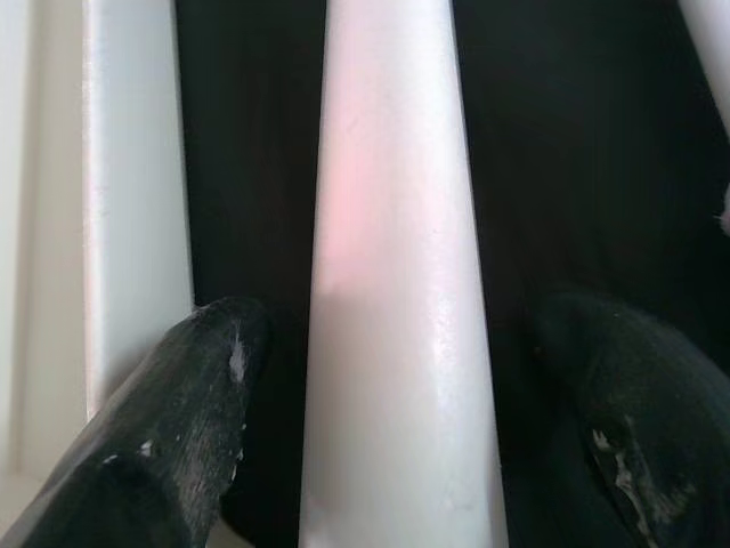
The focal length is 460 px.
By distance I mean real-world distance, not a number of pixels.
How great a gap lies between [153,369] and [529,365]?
0.073 metres

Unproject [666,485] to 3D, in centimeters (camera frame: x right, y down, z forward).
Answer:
(4.0, 2.9, 6.0)

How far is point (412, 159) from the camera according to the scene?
0.301 ft

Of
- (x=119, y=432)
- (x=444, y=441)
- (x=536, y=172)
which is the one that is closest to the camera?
(x=119, y=432)

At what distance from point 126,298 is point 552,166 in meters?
0.097

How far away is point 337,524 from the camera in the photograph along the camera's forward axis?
0.246ft

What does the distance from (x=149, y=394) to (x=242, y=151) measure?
0.076m

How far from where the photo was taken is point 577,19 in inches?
4.48

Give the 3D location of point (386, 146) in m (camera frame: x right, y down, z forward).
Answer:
(0.005, -0.024, 0.092)

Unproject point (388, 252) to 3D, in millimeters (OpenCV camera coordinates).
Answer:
(5, -3, 87)

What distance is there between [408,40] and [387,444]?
0.082 meters

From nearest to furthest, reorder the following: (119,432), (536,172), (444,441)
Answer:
(119,432), (444,441), (536,172)

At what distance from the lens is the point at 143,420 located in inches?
2.27

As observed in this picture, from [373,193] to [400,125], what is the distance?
0.053 ft

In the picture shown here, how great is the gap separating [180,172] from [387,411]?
3.23 inches

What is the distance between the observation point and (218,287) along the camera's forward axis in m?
0.110

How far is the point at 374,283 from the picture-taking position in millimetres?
86

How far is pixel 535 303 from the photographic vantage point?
91mm

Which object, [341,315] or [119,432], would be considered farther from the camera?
[341,315]

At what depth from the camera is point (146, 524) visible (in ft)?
0.184

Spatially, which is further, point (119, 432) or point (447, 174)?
point (447, 174)

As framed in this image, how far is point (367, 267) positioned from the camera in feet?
0.285
